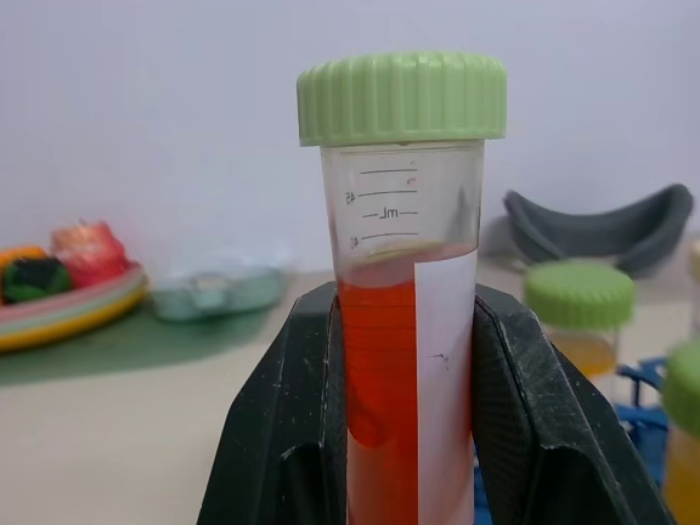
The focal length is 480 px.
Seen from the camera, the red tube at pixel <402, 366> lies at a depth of 7.8 centimeters.
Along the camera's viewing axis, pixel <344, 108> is 6.9 centimeters out.
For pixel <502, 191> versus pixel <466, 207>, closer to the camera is pixel <466, 207>.
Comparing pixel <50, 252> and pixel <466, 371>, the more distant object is pixel <50, 252>.
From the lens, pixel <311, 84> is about 7.2 centimeters away.
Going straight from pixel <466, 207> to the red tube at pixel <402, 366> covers 2.7 centimeters.
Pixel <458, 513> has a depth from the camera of 8.9 centimeters.
